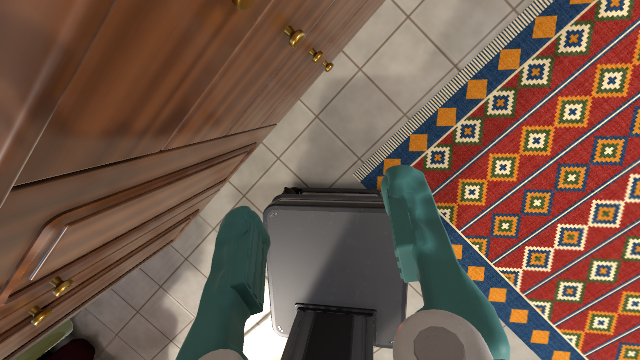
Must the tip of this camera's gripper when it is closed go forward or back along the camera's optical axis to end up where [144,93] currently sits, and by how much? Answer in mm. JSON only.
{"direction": "forward", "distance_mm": 144}

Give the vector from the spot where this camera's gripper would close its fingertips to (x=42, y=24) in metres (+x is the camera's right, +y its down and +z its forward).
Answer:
(-0.137, -0.088, 0.021)

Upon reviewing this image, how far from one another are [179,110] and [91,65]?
14.5 centimetres

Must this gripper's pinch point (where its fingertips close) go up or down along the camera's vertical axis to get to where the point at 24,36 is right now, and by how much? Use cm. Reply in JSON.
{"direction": "up", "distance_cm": 8.4}

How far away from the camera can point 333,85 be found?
3.063 ft

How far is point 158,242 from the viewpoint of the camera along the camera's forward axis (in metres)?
0.812

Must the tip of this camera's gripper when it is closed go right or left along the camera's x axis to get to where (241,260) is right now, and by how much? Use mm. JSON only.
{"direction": "left", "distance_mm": 27}

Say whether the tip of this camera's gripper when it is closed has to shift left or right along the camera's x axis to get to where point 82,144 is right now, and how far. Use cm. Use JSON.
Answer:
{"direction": "left", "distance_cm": 20.6}

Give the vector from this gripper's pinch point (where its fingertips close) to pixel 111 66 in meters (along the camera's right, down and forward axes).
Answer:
(-0.152, -0.095, 0.090)

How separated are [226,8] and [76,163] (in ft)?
0.642

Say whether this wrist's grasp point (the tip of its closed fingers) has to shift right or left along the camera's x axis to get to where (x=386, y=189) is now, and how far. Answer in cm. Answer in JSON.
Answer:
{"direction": "right", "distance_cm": 2.3}

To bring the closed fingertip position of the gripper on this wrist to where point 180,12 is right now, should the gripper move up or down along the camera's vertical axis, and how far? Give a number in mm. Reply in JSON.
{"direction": "up", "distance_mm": 141}

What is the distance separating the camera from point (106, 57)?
0.202m

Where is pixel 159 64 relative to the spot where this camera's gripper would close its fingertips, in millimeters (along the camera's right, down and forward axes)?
(-139, -112, 129)

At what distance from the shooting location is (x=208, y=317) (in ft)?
0.272

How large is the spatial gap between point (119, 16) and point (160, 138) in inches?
7.58

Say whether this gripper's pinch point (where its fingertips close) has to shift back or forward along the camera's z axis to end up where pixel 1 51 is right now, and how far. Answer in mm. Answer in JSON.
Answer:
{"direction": "forward", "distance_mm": 28}

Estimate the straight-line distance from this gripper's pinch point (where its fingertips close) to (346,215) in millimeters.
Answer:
661

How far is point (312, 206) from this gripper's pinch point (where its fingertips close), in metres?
0.666

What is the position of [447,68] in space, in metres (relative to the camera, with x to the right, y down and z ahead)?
(0.379, -0.331, 0.870)
